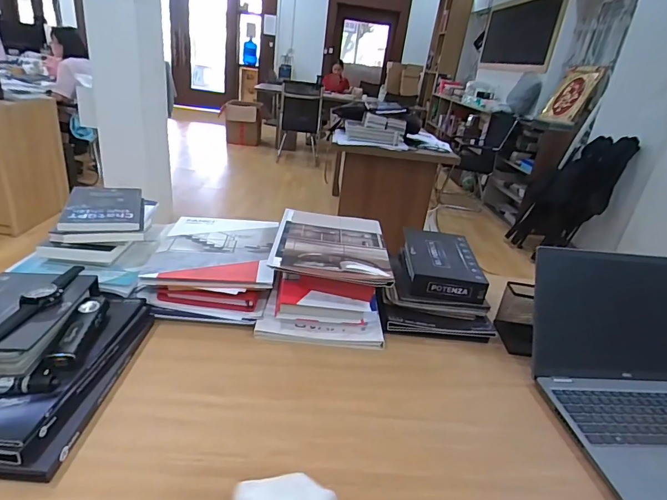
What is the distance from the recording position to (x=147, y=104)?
6.700ft

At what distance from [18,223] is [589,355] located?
2.79 m

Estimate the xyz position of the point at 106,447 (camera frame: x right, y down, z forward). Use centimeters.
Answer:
(-27.5, 23.9, 49.6)

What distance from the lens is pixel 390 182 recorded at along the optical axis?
238.5cm

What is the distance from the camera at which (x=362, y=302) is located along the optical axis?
744mm

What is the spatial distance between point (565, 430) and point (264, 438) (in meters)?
0.44

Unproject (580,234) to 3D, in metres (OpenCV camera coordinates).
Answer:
(1.528, -0.098, 2.533)

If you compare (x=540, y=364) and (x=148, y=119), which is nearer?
(x=540, y=364)

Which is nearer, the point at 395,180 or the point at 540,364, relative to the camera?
the point at 540,364

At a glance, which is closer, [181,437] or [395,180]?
[181,437]

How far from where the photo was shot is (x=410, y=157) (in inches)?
88.79

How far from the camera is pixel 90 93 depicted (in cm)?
202.7

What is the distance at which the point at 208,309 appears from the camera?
2.402ft

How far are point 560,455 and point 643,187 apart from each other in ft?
6.86

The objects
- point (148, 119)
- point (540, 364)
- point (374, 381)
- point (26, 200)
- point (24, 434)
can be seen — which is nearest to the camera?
point (24, 434)

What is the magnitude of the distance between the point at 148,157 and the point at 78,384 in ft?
5.87

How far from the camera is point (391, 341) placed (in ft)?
2.45

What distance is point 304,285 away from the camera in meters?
0.77

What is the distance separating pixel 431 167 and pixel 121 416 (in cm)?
208.8

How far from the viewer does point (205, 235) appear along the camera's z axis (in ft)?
2.83

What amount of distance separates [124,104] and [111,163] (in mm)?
302

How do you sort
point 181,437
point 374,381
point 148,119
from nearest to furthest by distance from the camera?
point 181,437
point 374,381
point 148,119

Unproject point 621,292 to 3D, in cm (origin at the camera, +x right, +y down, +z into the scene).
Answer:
(68.0, 10.0, 96.9)
